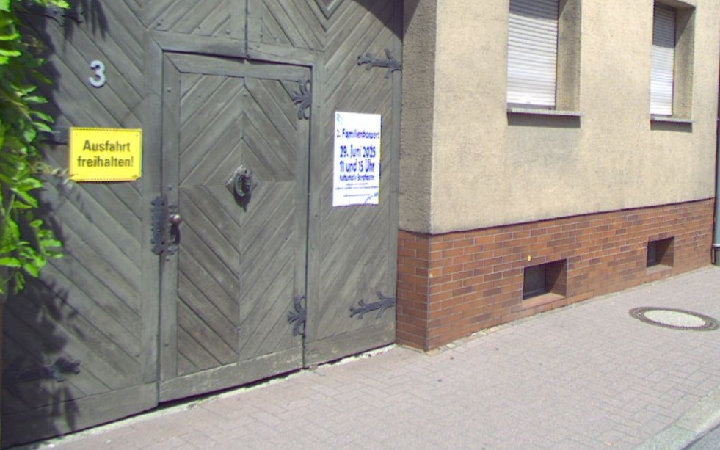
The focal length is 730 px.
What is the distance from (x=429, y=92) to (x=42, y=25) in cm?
245

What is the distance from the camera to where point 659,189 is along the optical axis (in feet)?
24.3

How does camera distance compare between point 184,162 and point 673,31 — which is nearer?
point 184,162

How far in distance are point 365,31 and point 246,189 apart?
52.2 inches

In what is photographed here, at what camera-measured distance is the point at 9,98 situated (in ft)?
9.09

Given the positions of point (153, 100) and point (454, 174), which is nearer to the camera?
point (153, 100)

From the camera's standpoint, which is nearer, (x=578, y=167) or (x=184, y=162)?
(x=184, y=162)

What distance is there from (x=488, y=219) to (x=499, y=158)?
1.48ft

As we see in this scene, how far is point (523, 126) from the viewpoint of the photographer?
5.63 m

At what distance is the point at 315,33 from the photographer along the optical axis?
452 centimetres

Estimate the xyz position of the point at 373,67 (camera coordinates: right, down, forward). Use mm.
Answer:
(100, -1029, 4868)

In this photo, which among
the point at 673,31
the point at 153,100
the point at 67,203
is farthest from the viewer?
the point at 673,31

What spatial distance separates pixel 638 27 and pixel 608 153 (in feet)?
4.30

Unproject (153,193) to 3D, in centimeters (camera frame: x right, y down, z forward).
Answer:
(-107, -16, 390)

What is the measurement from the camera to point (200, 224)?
162 inches

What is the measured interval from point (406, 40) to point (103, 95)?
219cm

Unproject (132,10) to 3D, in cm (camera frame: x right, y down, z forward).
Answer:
(-115, -105, 372)

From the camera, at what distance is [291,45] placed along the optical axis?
4365 millimetres

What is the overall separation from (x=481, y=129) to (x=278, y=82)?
167 centimetres

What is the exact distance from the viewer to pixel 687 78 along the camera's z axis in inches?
312

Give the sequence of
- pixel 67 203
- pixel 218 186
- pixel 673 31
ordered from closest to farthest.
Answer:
pixel 67 203 < pixel 218 186 < pixel 673 31

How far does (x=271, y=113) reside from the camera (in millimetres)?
4323

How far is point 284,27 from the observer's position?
14.2 feet
